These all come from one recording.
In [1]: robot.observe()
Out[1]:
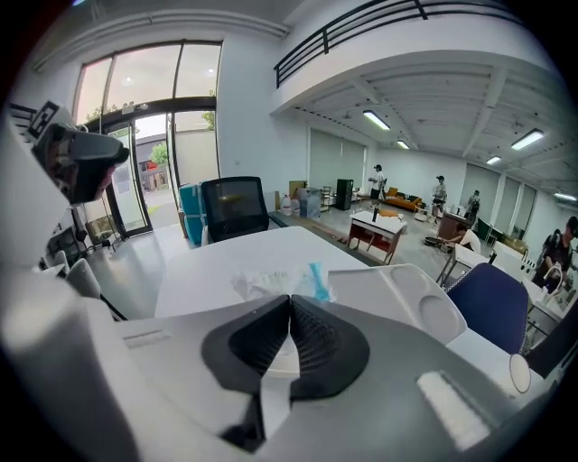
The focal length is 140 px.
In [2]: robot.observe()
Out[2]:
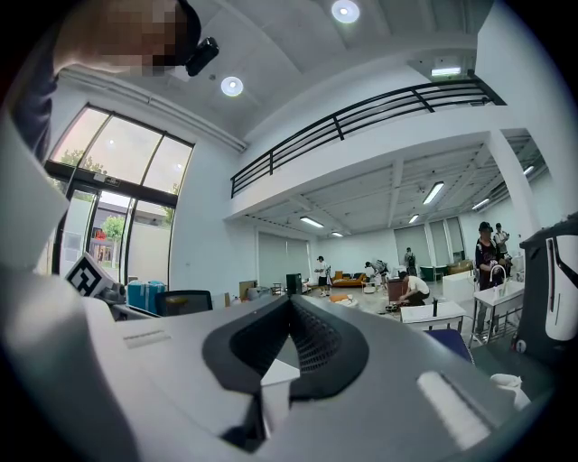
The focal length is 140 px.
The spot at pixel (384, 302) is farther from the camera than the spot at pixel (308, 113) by 73 cm.
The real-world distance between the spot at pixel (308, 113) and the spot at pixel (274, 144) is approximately 107 cm.
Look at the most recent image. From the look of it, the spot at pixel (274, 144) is 296 cm from the camera.
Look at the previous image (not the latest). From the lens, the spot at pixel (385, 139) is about 424 cm away.
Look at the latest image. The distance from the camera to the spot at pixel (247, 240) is 391 cm.
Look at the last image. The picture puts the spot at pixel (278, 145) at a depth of 263 cm.
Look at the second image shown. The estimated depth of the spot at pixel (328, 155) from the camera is 173 cm.
